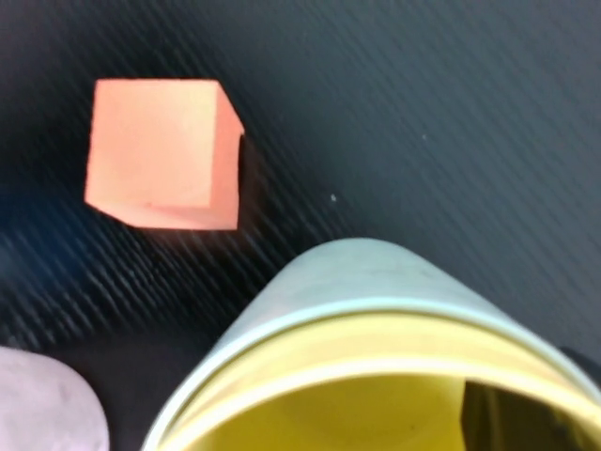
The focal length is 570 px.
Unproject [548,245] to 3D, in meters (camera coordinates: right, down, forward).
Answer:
(0.090, 0.005, 0.200)

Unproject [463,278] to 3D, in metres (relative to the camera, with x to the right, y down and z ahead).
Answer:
(0.060, 0.016, 0.200)

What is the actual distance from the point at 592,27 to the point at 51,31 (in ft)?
0.67

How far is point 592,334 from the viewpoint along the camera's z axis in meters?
0.20

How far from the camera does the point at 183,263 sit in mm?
207

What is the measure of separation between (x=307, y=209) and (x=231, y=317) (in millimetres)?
48

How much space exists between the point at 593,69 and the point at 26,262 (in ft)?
0.72

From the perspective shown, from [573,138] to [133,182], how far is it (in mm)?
152

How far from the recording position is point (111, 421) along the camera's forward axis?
0.657ft

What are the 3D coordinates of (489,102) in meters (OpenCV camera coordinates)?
(0.071, -0.046, 0.205)

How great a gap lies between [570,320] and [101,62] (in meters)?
0.20

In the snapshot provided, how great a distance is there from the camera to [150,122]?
0.551 feet

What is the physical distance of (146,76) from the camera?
0.22 meters

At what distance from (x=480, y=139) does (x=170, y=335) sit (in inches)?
5.16

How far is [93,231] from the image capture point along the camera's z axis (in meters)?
0.21

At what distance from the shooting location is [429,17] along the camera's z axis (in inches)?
8.30

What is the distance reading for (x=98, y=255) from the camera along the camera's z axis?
210 mm

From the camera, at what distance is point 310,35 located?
0.21 metres
